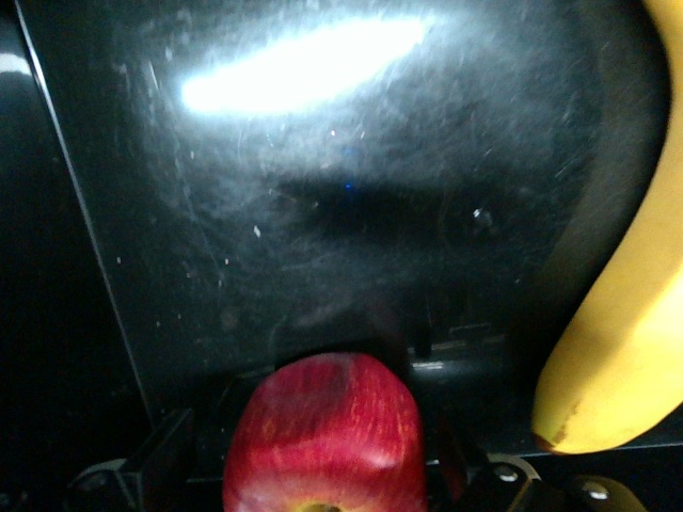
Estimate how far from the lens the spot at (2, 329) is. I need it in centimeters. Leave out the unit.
13.7
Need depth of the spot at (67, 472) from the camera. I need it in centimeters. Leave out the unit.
16.1
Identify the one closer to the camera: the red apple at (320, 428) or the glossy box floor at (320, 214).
red apple
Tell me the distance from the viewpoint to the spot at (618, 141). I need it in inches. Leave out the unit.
5.6
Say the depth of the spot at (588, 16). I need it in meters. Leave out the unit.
0.132
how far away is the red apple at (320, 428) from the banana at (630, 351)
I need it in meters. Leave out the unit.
0.100
